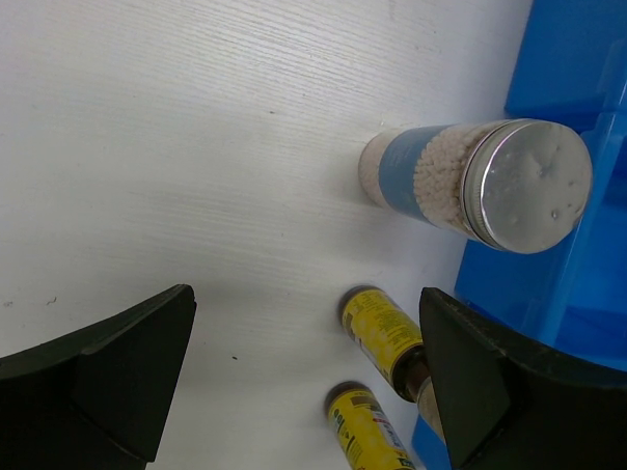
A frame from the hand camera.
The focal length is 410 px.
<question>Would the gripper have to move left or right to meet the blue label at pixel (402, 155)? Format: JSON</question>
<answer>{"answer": "right"}</answer>
